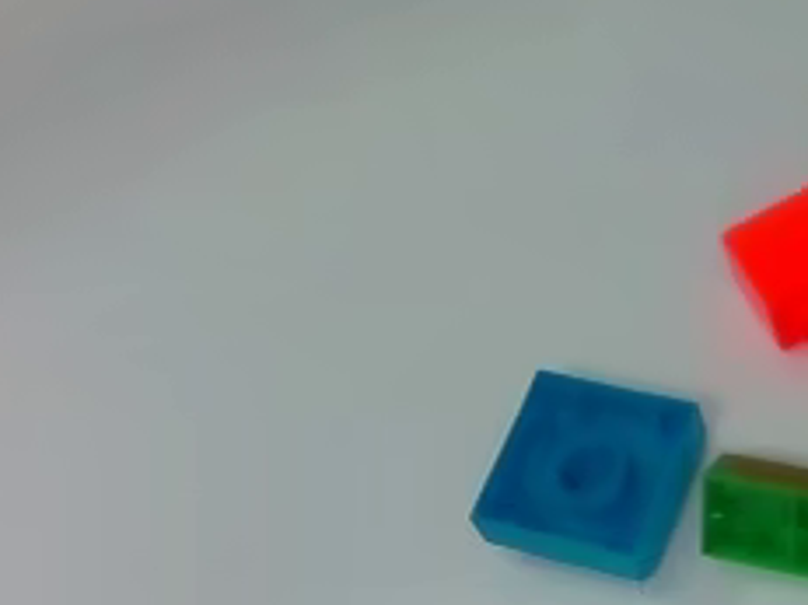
### If you traced a finger across the picture starting from its left side, would it hit the green block seen at column 774, row 515 after the blue block seen at column 596, row 463?
yes

### If image x increased to the left instead, would the x of the blue block seen at column 596, row 463 minus the x of the green block seen at column 774, row 515 be negative or positive?
positive

